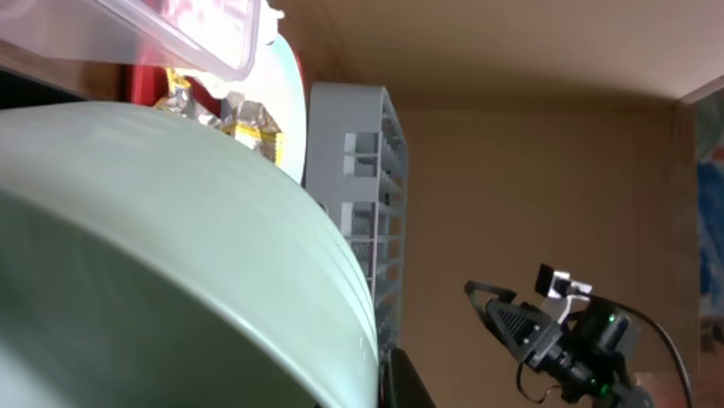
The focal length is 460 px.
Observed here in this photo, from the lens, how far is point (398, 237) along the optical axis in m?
1.053

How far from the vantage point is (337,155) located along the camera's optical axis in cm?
62.4

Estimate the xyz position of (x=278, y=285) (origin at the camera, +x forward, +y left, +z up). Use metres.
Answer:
(0.066, 0.012, -0.012)

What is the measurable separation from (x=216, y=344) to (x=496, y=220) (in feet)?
3.383

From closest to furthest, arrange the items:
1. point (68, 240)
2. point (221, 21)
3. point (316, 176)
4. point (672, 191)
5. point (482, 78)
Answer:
point (68, 240)
point (221, 21)
point (316, 176)
point (482, 78)
point (672, 191)

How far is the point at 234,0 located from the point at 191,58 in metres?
0.047

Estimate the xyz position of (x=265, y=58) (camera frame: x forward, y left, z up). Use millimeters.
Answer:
(461, 95, 144)

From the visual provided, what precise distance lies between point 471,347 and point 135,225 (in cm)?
112.0

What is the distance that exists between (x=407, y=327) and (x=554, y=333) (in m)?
0.573

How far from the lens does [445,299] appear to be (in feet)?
3.620

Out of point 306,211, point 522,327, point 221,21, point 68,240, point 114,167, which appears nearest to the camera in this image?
point 114,167

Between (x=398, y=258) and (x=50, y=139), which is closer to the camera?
(x=50, y=139)

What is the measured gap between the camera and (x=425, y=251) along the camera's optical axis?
1.121 metres

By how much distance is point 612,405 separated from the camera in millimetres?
564

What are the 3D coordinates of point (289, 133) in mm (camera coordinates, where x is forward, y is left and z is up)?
(530, 82, 80)

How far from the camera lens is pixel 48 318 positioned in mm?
123

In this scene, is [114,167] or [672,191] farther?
[672,191]

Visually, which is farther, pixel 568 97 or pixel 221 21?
pixel 568 97

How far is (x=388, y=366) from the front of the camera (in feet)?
0.269

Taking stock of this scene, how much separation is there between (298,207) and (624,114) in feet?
3.849

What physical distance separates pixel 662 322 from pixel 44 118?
1.217 metres

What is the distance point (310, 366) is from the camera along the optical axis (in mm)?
61

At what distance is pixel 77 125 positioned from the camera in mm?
71
